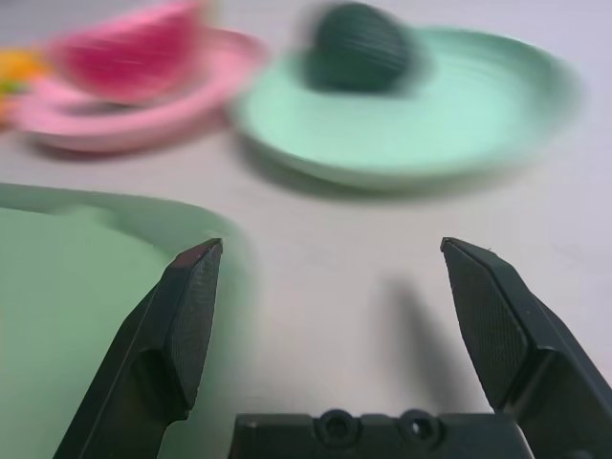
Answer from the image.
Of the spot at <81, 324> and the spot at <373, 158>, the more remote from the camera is the spot at <373, 158>.
